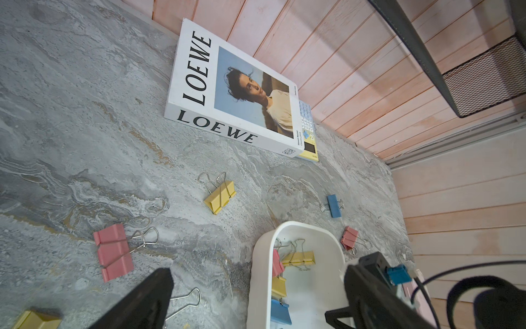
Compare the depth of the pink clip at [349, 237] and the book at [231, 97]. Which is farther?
The pink clip, by depth.
